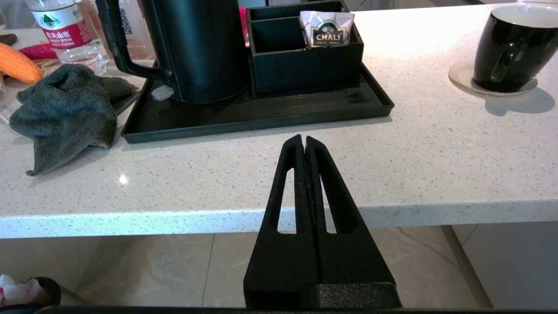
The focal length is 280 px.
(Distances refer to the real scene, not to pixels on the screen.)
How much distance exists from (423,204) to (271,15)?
0.373m

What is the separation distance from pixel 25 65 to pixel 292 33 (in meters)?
0.455

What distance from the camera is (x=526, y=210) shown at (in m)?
0.283

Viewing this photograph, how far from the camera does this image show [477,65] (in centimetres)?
41.2

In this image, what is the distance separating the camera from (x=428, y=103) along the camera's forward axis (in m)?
0.401

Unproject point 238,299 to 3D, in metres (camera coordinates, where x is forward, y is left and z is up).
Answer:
(1.011, 0.140, -0.499)

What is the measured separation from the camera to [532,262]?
28.41 inches

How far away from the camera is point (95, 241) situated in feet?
3.911

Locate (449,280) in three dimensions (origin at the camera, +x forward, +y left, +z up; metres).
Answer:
(1.005, -0.619, -0.432)

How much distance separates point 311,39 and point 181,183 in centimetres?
28.4

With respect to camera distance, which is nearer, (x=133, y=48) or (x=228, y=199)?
(x=228, y=199)

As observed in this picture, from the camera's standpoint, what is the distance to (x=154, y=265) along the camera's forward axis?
1.106 m

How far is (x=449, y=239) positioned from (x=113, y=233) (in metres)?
1.192

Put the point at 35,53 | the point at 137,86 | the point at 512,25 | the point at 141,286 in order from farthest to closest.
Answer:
the point at 141,286, the point at 35,53, the point at 137,86, the point at 512,25

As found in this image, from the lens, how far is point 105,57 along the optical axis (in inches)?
19.39

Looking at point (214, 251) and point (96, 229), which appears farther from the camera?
point (214, 251)

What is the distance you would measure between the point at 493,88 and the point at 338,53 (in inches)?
9.05

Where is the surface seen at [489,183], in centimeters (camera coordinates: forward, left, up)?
(29.1, -22.1, -2.4)

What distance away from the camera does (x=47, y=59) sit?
0.565 metres

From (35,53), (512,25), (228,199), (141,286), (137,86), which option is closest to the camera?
(228,199)

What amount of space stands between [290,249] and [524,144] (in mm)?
383

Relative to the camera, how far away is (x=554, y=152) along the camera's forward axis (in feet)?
1.034

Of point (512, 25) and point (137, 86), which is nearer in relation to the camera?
point (512, 25)
